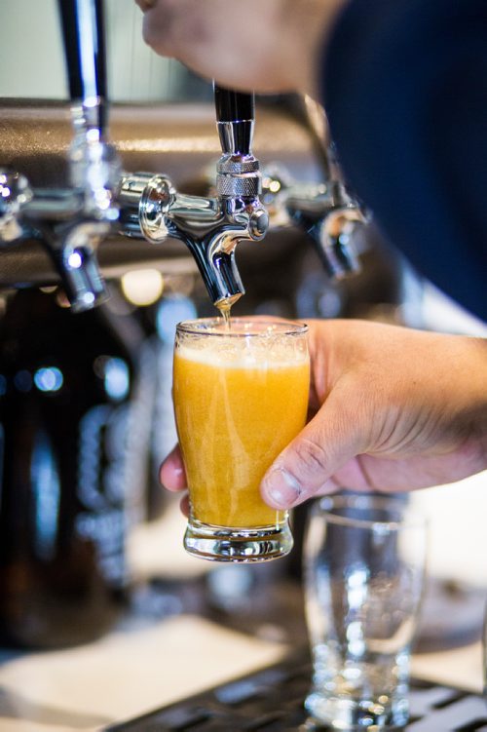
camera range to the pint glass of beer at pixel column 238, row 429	70 cm.
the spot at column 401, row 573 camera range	80 cm.
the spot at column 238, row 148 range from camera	65 cm.
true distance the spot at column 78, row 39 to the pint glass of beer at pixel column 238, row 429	17 cm.
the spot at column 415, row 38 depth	54 cm.
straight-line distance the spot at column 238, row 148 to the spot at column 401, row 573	25 cm.
